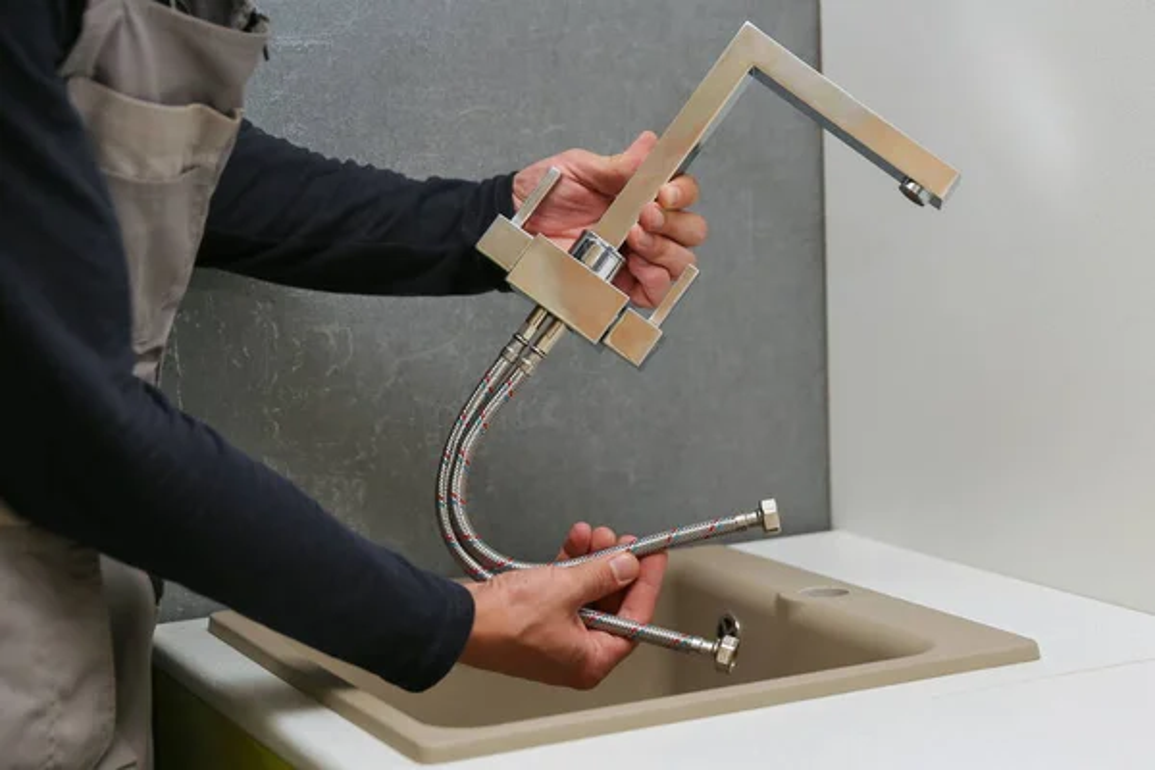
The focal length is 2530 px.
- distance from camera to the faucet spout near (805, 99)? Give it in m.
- Roughly 1.790 meters from the viewpoint.
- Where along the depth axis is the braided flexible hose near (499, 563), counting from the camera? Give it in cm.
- 184.9 centimeters from the camera.
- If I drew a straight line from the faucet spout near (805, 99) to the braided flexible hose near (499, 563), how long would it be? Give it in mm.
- Estimated: 402 millimeters.
